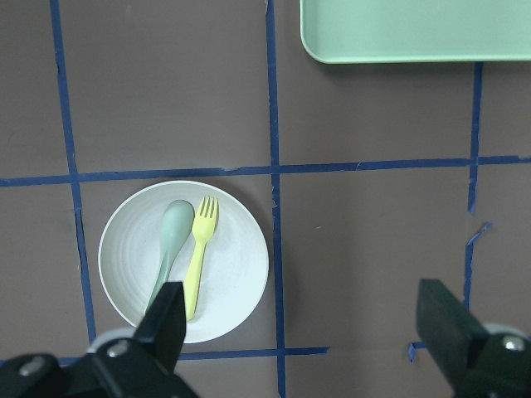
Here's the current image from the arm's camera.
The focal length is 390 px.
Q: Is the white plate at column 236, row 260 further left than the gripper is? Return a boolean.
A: True
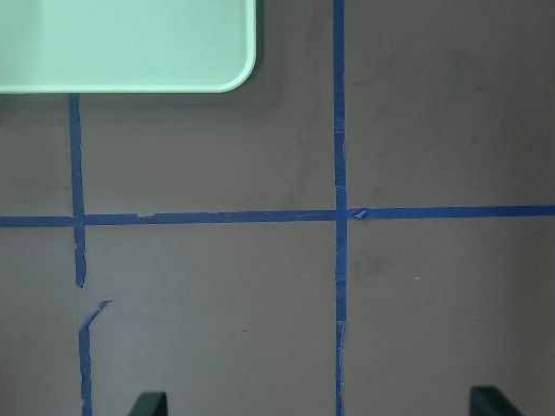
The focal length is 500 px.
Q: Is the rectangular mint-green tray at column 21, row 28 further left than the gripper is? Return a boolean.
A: True
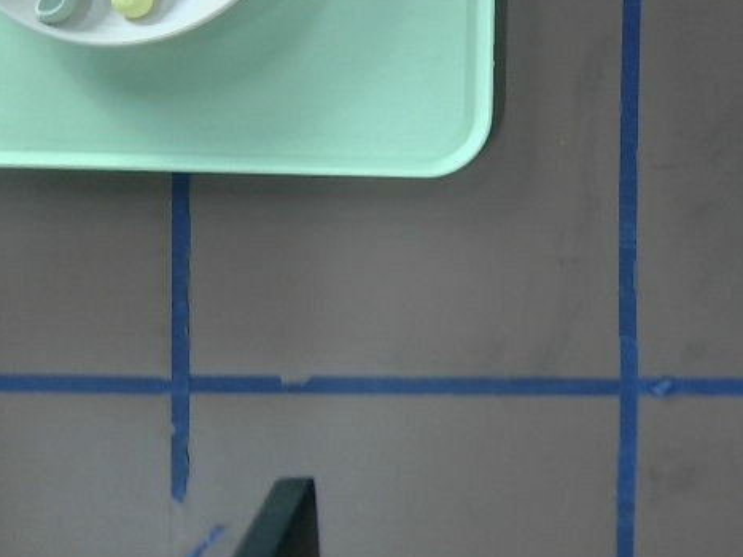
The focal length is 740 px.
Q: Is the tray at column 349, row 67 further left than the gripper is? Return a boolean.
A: True
